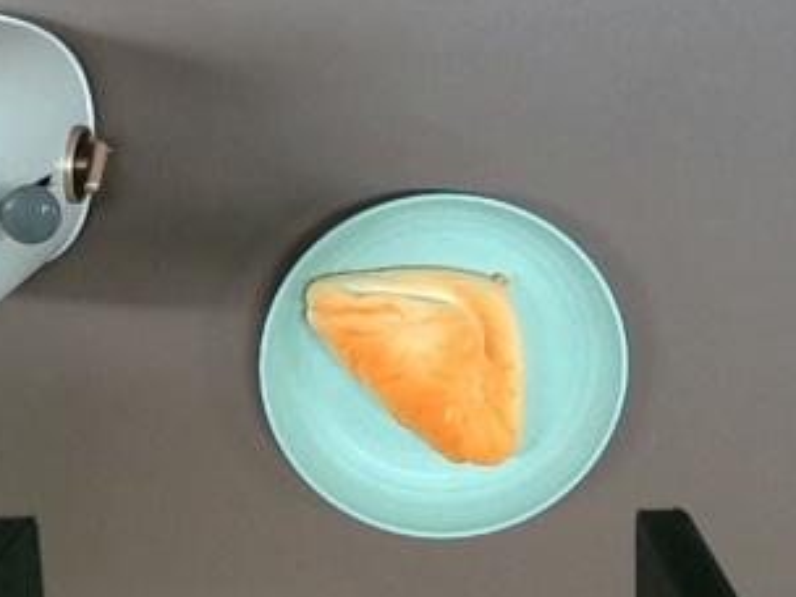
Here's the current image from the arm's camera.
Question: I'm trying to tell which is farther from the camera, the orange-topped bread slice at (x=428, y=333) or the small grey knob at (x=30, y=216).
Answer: The orange-topped bread slice

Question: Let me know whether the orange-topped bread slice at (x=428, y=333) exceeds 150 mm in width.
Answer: No

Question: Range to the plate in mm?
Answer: About 574 mm

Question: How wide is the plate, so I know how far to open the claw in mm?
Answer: About 203 mm

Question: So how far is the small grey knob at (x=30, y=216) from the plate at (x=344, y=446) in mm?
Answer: About 251 mm

